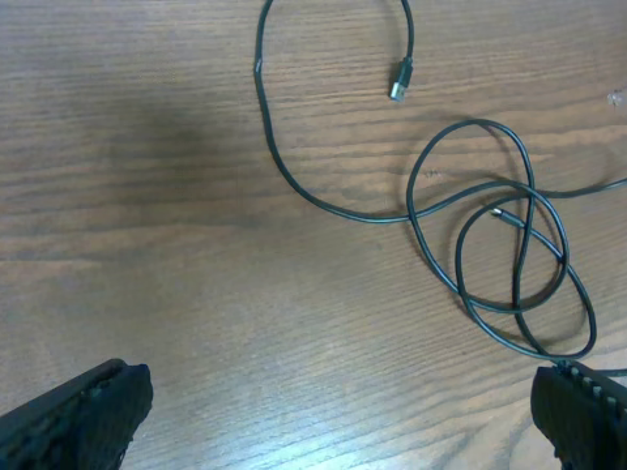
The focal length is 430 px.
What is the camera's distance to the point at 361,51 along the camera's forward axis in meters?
0.358

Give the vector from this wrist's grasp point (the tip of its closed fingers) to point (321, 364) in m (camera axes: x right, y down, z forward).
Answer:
(0.000, 0.052, 0.187)

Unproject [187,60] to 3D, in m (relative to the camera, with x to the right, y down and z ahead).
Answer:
(-0.093, -0.130, 0.322)

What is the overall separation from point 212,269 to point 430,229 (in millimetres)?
165

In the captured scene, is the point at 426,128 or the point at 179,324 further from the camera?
the point at 426,128

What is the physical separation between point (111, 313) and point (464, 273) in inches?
9.70

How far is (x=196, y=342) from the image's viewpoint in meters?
0.271

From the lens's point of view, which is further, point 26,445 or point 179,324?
point 179,324

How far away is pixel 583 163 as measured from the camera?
0.376 m

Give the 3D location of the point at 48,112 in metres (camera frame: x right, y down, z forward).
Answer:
(-0.174, -0.081, 0.291)

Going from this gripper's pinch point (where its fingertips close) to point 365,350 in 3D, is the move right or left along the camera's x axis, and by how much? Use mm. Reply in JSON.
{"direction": "right", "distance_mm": 30}

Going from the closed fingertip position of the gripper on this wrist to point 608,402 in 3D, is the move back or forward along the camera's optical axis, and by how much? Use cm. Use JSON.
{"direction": "back", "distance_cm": 2.6}

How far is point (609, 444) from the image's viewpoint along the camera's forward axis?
65 millimetres

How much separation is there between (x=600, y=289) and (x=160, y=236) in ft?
1.157

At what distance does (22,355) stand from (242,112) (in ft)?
0.677

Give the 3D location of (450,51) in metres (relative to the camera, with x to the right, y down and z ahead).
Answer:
(0.125, -0.168, 0.379)

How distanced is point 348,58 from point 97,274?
0.250m

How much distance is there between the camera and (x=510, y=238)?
33.8cm

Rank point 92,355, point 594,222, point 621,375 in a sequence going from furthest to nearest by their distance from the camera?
point 594,222 → point 621,375 → point 92,355

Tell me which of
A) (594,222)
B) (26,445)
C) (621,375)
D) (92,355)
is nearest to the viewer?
(26,445)

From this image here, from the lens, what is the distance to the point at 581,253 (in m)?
0.349

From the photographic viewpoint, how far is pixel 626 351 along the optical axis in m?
0.332

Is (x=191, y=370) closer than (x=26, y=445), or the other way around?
(x=26, y=445)

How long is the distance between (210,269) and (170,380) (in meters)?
0.072

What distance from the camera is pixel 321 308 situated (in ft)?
0.959

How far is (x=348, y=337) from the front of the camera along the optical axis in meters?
0.291

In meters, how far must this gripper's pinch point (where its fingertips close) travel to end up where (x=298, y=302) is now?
0.197
